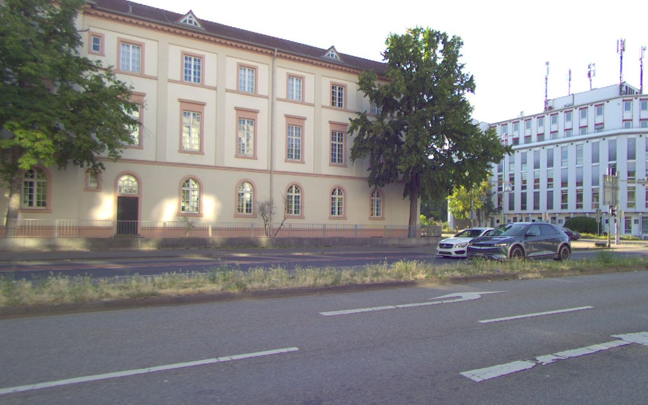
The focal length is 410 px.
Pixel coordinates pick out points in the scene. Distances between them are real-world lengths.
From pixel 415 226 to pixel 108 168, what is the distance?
2289cm

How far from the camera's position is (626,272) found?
12.7 metres

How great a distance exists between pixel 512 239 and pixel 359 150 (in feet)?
49.4

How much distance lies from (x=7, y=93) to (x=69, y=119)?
2216mm

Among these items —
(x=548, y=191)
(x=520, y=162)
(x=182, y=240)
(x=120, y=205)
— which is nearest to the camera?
(x=182, y=240)

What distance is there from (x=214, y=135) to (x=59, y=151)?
8.77 metres

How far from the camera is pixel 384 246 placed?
81.5 feet

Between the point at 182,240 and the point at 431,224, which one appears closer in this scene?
the point at 182,240

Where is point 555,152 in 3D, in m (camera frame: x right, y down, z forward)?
(40.46, -8.36, 72.28)

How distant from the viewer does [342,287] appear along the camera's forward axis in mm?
8605

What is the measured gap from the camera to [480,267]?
37.3 ft

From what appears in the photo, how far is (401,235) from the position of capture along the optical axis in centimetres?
2843

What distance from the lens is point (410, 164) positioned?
26.1m

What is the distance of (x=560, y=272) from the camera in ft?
40.3

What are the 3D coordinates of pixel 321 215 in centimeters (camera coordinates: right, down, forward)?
(-21, 93, 3023)

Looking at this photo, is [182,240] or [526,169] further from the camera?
[526,169]

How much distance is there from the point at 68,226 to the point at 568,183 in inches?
2890

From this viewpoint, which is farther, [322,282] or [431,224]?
[431,224]

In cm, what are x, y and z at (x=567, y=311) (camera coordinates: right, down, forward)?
(412, 177, 691)

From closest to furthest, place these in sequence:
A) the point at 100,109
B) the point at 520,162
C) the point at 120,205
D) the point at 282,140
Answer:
the point at 100,109, the point at 120,205, the point at 282,140, the point at 520,162

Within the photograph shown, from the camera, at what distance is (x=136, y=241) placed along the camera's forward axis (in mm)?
20536

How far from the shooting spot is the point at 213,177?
26.6 metres

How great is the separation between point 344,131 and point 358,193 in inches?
181
